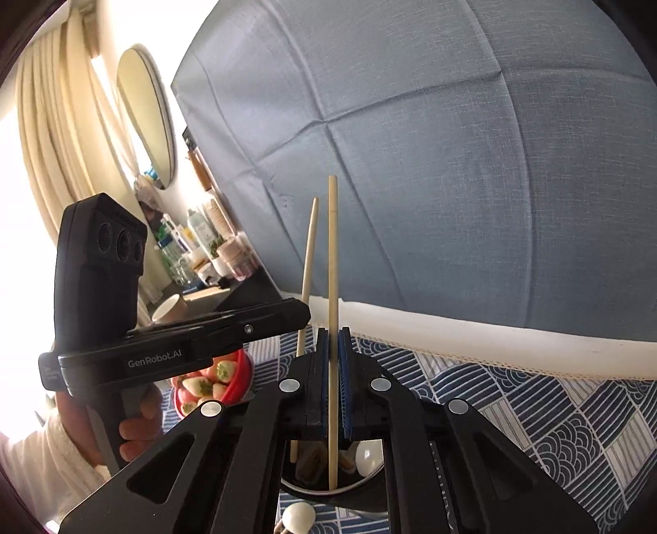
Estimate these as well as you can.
Operator: The spot at (235, 421) closer than 3 cm to the lens?
Options: Yes | No
Robot: No
Operator: what is distance of the spot at (239, 122) to the camera
Options: 35 cm | 66 cm | 123 cm
Robot: 35 cm
Operator: Looking at this photo, what's the depth of the spot at (229, 132)?
Options: 357 cm | 169 cm | 80 cm | 38 cm
Robot: 38 cm
Operator: Judge whether the spot at (257, 376) lies more than 100 cm away from the camera.
Options: No | Yes
Robot: No
Operator: Find the distance between the spot at (235, 421) and the spot at (333, 452).
Options: 7 cm | 13 cm
Robot: 7 cm
Operator: Verify: the spot at (467, 245) has smaller depth from the camera than the spot at (333, 452).
Options: Yes | No
Robot: No
